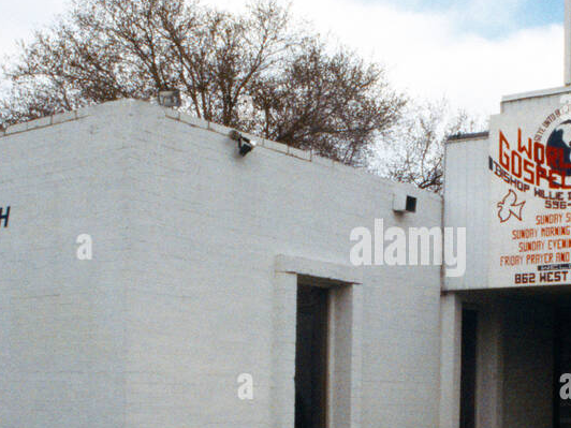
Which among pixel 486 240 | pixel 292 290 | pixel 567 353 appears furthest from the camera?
pixel 567 353

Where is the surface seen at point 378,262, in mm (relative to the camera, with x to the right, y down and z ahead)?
(1323, 684, 13630)

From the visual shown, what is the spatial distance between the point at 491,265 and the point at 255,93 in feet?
51.7

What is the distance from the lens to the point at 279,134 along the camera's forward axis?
29.1 meters

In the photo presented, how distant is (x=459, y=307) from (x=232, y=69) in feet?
49.5

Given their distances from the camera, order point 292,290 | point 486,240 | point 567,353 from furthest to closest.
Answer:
1. point 567,353
2. point 486,240
3. point 292,290

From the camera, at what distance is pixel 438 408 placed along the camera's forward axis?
47.8 ft

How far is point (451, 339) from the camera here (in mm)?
14794

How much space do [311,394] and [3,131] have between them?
512 centimetres

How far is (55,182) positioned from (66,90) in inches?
674

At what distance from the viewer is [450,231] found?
1493 centimetres

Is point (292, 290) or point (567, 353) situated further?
point (567, 353)

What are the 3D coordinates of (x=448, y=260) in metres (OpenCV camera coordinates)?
(2.54, 0.71, 14.85)

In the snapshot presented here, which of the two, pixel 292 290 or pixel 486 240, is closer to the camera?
pixel 292 290

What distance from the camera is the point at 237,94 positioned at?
28792 millimetres

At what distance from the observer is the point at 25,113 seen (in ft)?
92.2

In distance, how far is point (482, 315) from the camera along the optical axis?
52.2ft

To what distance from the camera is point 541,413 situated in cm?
1715

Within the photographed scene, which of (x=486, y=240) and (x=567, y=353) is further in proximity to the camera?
(x=567, y=353)

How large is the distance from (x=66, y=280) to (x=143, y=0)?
61.4 ft

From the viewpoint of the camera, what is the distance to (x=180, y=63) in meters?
28.4

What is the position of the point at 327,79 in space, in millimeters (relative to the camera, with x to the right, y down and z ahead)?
(1330, -4054, 29706)

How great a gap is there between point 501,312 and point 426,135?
62.2ft
